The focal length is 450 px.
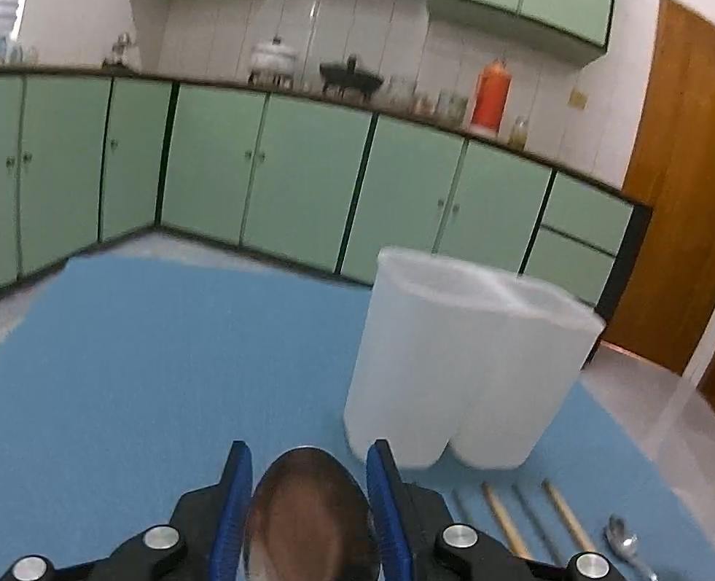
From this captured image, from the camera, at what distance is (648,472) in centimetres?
33.6

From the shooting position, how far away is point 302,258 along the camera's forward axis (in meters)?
1.950

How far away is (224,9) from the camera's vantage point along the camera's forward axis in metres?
2.129

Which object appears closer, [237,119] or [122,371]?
[122,371]

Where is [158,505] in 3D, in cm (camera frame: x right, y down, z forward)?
(-10.0, 10.9, 19.2)

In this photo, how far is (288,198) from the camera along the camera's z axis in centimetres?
187.5

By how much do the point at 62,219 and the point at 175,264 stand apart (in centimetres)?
128.2

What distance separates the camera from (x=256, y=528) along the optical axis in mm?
95

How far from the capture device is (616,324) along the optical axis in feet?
7.342

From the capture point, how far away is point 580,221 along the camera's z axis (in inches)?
63.89

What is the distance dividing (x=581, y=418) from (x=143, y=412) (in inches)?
15.50

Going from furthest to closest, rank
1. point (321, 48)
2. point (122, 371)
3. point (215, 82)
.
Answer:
point (321, 48)
point (215, 82)
point (122, 371)

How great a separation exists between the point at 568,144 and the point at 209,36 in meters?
2.035

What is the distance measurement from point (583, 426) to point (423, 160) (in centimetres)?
146.4

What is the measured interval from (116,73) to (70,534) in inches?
69.42

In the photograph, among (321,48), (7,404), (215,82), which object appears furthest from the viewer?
(321,48)

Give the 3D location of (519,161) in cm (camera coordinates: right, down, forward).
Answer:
(63.2, -50.7, 161.3)

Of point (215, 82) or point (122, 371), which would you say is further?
point (215, 82)

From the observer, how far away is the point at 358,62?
1850mm

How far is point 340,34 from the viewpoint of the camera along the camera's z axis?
81.79 inches

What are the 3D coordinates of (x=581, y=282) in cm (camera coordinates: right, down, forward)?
(93.0, -5.3, 169.5)

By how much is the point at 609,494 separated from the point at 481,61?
2181mm

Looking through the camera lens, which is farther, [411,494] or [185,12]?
[185,12]
